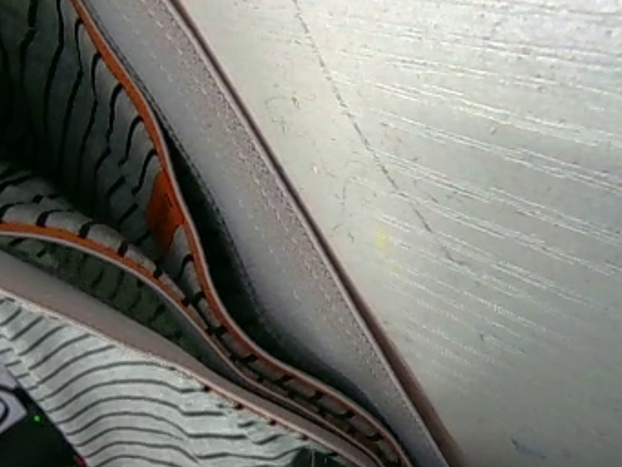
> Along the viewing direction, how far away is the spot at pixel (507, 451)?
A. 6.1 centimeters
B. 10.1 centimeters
B
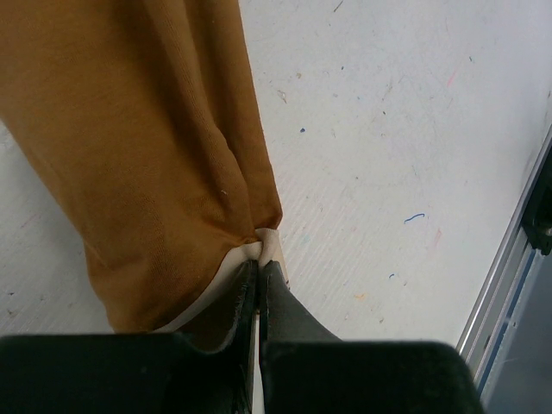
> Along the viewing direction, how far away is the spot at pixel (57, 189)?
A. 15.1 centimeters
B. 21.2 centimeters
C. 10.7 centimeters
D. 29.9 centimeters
C
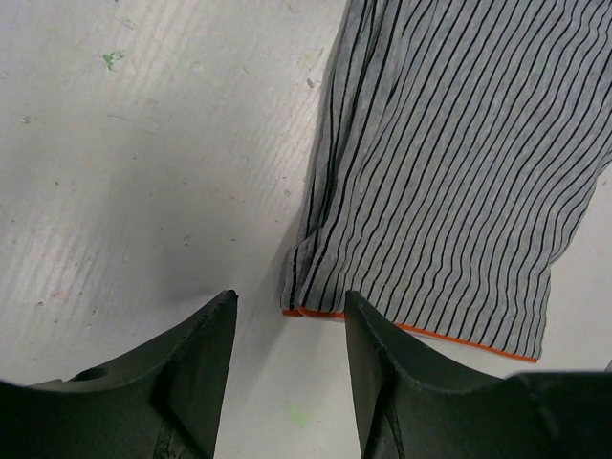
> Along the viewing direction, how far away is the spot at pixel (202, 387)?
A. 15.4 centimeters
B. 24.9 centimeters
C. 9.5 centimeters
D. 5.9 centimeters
C
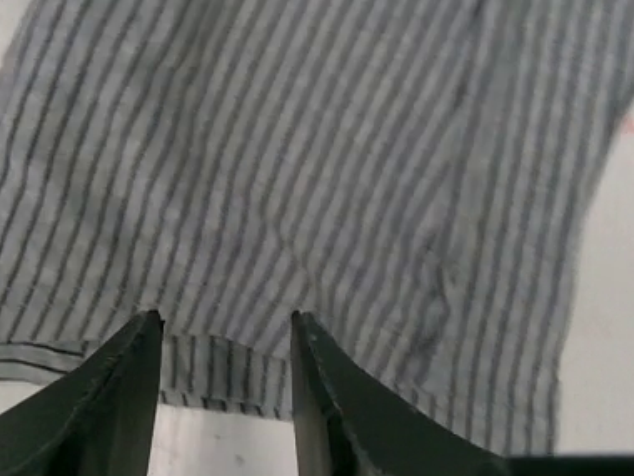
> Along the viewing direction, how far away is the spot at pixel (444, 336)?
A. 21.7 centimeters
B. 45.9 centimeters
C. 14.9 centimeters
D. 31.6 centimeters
A
